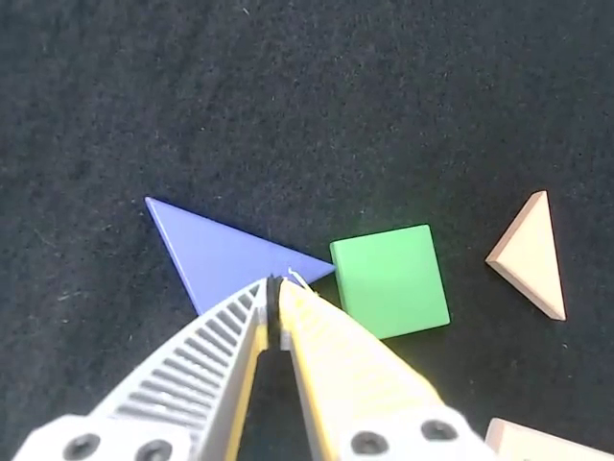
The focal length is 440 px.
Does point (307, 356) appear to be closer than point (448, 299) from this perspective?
Yes

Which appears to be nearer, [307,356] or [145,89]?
[307,356]

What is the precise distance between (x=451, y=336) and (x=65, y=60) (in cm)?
16.5

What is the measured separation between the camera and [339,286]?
14.7cm

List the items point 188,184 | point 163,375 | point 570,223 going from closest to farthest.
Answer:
1. point 163,375
2. point 188,184
3. point 570,223

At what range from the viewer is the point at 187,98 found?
0.153 metres

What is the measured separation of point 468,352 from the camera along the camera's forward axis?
15.9 centimetres

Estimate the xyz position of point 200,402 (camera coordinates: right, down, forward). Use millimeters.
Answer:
(-18, 34, 83)

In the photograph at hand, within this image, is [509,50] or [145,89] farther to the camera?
[509,50]

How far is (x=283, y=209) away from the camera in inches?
6.05

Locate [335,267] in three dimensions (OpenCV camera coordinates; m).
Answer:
(0.013, 0.014, 0.148)

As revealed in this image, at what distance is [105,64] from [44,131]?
1.18 inches

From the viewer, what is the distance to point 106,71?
0.149 meters

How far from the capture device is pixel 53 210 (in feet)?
0.462

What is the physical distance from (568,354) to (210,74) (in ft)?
0.553

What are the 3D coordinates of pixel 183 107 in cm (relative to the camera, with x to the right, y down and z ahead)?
(-3.9, -4.1, 15.2)

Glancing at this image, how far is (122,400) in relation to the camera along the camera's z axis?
0.082 m

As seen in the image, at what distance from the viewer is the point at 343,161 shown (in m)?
0.160

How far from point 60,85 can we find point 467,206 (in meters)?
0.150

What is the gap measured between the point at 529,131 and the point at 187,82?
0.133 m

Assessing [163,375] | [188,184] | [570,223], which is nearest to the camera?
[163,375]

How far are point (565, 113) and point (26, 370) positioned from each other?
21.7cm

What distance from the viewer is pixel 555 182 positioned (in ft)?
0.571
